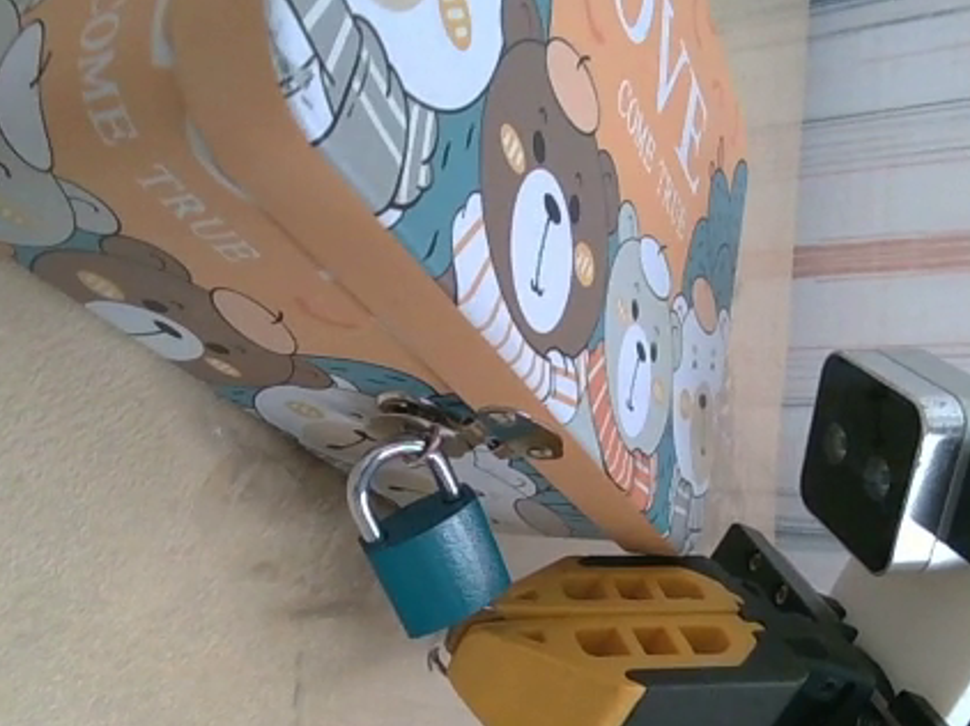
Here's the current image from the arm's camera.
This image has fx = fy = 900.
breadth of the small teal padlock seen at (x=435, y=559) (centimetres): 2.4
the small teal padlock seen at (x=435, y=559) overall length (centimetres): 3.8
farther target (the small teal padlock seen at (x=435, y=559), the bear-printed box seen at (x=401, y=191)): small teal padlock
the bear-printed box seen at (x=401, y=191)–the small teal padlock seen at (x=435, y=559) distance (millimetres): 83
